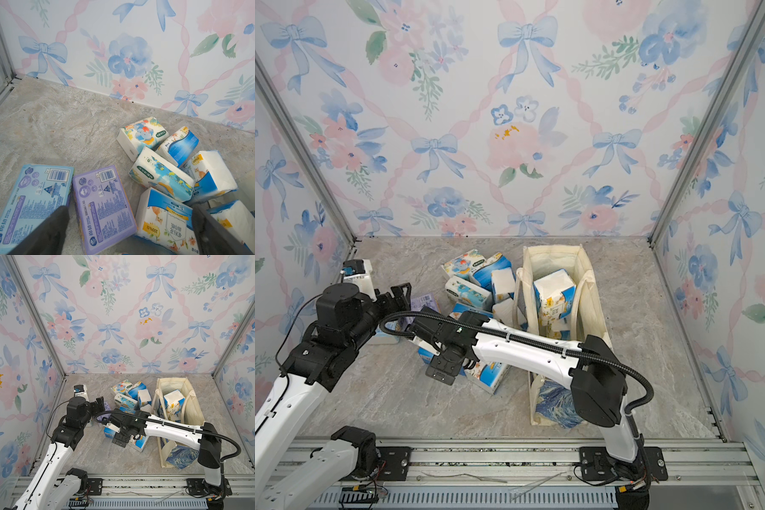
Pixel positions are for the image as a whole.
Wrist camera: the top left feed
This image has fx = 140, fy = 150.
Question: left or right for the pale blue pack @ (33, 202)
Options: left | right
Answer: left

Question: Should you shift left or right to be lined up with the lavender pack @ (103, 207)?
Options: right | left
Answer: left

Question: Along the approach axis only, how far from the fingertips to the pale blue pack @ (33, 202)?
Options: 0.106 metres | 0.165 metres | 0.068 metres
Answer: 0.106 metres

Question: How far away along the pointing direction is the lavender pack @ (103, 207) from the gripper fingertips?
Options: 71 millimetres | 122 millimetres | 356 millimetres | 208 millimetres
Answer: 122 millimetres

